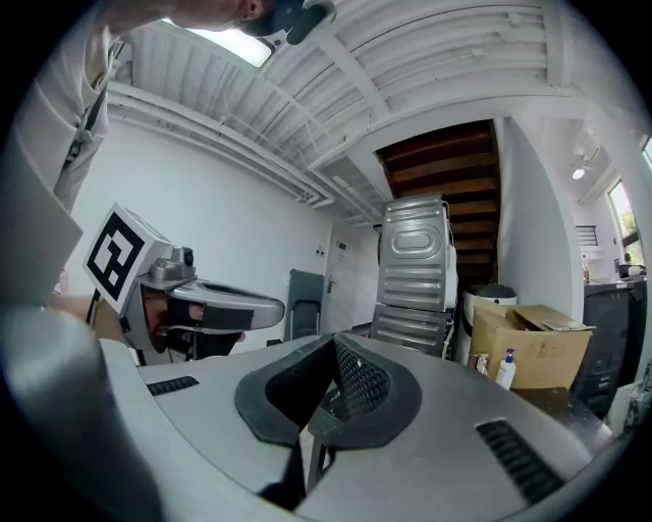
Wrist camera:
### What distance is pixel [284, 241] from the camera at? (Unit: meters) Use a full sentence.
Along the camera's viewing axis, pixel [284, 241] is 2.14 metres out.

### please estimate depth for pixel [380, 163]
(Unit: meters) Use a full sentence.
Relative to the camera, pixel [380, 163] sits at a depth of 1.52 metres.

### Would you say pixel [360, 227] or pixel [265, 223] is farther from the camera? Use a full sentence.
In terms of distance to the camera, between pixel [360, 227] and pixel [265, 223] the larger belongs to pixel [360, 227].

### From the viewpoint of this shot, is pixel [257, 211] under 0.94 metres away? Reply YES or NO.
NO

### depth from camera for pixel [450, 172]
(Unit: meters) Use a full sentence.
In camera coordinates, pixel [450, 172] has a depth of 1.24 metres.

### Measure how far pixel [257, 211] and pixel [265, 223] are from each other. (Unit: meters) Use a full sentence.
The straight-line distance between pixel [257, 211] and pixel [265, 223] is 0.19 metres.

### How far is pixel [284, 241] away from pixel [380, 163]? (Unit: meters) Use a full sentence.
The estimated distance from pixel [380, 163] to pixel [284, 241] is 1.59 metres.

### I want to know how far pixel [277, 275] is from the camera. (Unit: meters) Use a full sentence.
The z-distance from the camera to pixel [277, 275] is 2.03 metres.

